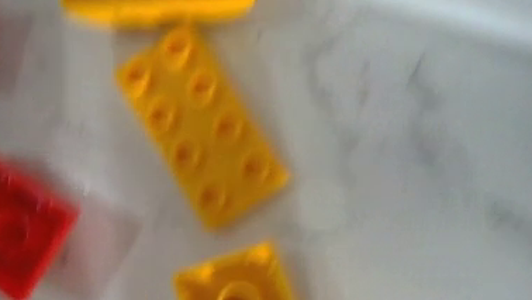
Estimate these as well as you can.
Can you estimate how wide the yellow brick located at (x=225, y=168) actually is? Answer in centimeters. Number only. 3.0
Work out how long the yellow brick located at (x=225, y=168) is. Answer in centimeters. Number only. 6.2
